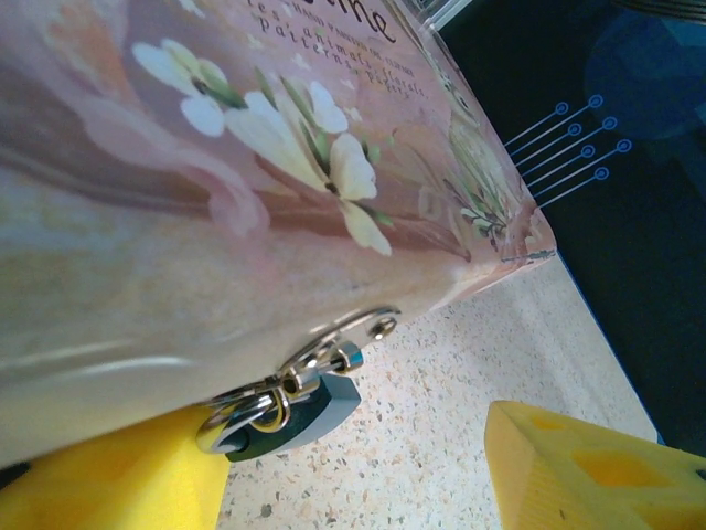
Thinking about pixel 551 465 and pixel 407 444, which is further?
pixel 407 444

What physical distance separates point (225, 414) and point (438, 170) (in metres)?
0.073

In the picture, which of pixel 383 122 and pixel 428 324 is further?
pixel 428 324

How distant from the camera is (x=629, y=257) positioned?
58.1 centimetres

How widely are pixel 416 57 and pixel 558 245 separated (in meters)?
0.576

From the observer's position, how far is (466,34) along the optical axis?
0.701m

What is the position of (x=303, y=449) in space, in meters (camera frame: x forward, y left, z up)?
(0.139, 0.016, -0.060)

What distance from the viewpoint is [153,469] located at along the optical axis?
6.3cm

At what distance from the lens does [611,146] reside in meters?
0.585

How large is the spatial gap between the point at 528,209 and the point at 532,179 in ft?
1.821

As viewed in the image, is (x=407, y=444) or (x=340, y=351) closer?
(x=340, y=351)

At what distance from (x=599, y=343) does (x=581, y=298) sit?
0.208ft

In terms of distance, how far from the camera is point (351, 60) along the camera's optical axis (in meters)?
0.097

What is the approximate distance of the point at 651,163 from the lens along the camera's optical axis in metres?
0.560

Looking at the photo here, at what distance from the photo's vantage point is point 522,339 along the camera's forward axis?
0.328 meters

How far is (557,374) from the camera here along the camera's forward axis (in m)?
0.349

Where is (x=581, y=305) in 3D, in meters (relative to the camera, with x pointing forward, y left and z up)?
(0.530, -0.284, -0.051)
